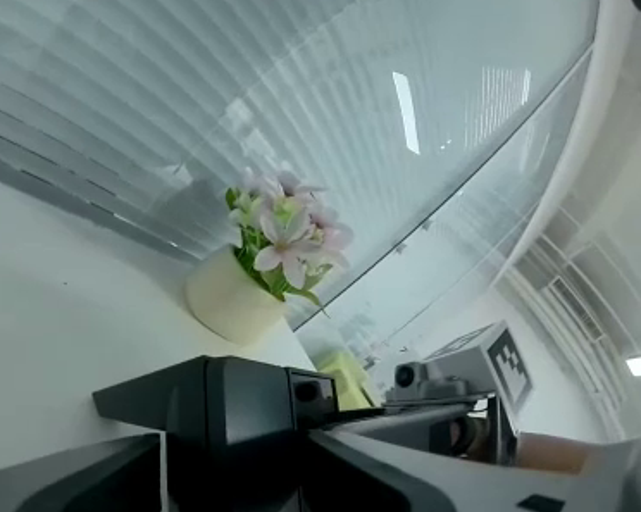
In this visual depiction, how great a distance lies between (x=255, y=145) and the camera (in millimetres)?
323

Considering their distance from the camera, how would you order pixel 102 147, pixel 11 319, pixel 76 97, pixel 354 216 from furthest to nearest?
pixel 354 216
pixel 102 147
pixel 76 97
pixel 11 319

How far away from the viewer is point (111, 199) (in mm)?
239

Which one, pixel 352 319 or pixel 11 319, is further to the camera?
pixel 352 319

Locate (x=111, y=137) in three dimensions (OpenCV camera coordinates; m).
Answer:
(-0.203, -0.137, 0.207)

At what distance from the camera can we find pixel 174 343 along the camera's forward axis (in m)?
0.207

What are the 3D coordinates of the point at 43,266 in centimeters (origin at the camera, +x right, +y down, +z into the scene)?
(-20.9, -0.3, 12.9)

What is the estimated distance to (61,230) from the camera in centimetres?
17.0

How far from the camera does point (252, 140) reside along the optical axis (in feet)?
1.038

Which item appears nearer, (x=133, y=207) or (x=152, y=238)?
(x=133, y=207)

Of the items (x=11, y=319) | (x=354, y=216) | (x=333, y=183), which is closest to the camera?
(x=11, y=319)

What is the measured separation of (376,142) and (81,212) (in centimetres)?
44.1

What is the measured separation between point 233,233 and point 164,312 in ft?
0.608

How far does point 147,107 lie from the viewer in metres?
0.218

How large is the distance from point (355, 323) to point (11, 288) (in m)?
0.952

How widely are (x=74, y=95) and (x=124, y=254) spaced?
17.6cm

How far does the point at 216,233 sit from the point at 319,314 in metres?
0.420

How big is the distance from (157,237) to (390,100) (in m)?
0.403

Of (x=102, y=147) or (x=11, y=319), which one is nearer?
(x=11, y=319)

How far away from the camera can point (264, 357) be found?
35.0cm

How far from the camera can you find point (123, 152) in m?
0.225

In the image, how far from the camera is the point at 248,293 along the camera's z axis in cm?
28.0

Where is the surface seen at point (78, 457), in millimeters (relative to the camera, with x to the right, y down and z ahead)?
(-74, 64, 43)
